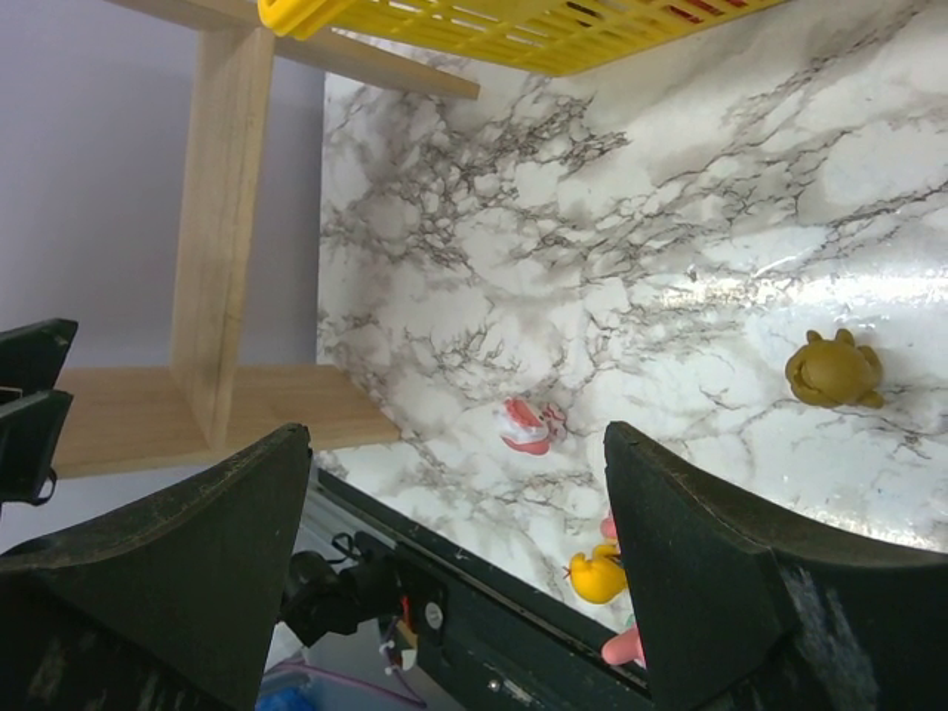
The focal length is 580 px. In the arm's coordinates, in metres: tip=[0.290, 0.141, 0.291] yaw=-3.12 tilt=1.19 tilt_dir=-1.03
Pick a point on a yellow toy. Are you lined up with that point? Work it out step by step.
Yellow toy: at (831, 374)
Going straight down, the gripper lands at: (824, 410)
Offset right in the picture: about 0.007 m
Offset up in the picture: about 0.018 m
Picture right, in the arm's axes = (cos(yaw), sin(yaw)) = (cos(-3.12), sin(-3.12)) = (-1.000, -0.022)
Picture up, in the arm's axes = (-sin(yaw), cos(yaw)) = (0.022, -1.000)
Move = offset right * picture right + offset up * picture up = 0.007 * (-1.000, -0.022) + 0.018 * (0.022, -1.000) = (-0.007, -0.018) m
New position = tip + move = (0.290, 0.141) + (-0.007, -0.018) = (0.283, 0.123) m
Distance to move = sqrt((-0.007)^2 + (-0.018)^2) = 0.019 m
Lined up (within 0.02 m)? 0.019 < 0.02, so yes
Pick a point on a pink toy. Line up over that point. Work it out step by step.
Pink toy: at (531, 428)
Going straight down, the gripper lands at: (824, 410)
Offset right in the picture: about -0.208 m
Offset up in the picture: about -0.017 m
Picture right, in the arm's axes = (cos(yaw), sin(yaw)) = (cos(-3.12), sin(-3.12)) = (-1.000, -0.022)
Picture up, in the arm's axes = (-sin(yaw), cos(yaw)) = (0.022, -1.000)
Move = offset right * picture right + offset up * picture up = -0.208 * (-1.000, -0.022) + (-0.017) * (0.022, -1.000) = (0.208, 0.022) m
New position = tip + move = (0.290, 0.141) + (0.208, 0.022) = (0.498, 0.163) m
Distance to move = sqrt(0.208^2 + 0.022^2) = 0.209 m
Lined up before moving (within 0.02 m)? 0.209 >= 0.02, so no
